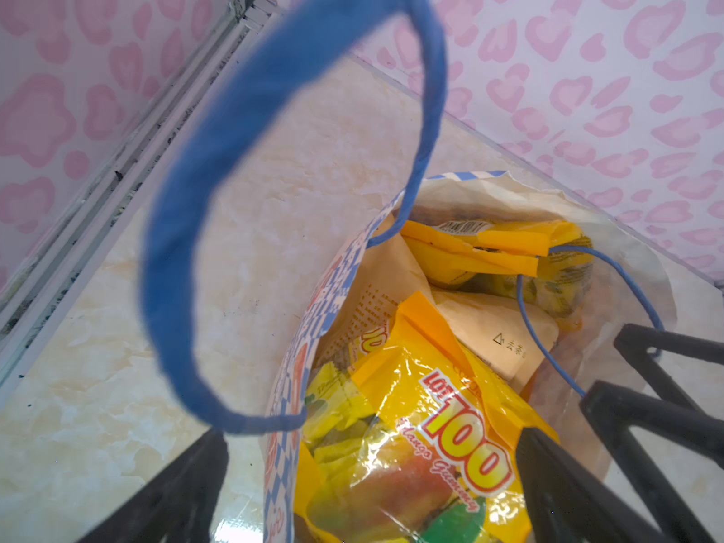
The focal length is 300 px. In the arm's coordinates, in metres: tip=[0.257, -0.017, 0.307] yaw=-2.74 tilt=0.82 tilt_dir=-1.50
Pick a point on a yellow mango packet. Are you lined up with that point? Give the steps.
Yellow mango packet: at (428, 479)
Going straight down, the gripper lands at: (314, 411)
Gap right in the image ~ 0.058 m
Gap up in the image ~ -0.032 m
Image right, in the arm's axes = (cos(yaw), sin(yaw)) = (cos(-2.74), sin(-2.74)) = (-0.920, -0.391)
Image up, in the arm's axes = (-sin(yaw), cos(yaw)) = (0.391, -0.920)
Move = gap right * image right + gap up * image up = 0.058 * (-0.920, -0.391) + (-0.032) * (0.391, -0.920) = (-0.066, 0.007) m
Target = tip + move = (0.257, -0.017) + (-0.066, 0.007) = (0.191, -0.010) m
Length of the move = sqrt((-0.066)**2 + 0.007**2) = 0.066 m
Lined up (within 0.02 m)? 0.066 >= 0.02, so no
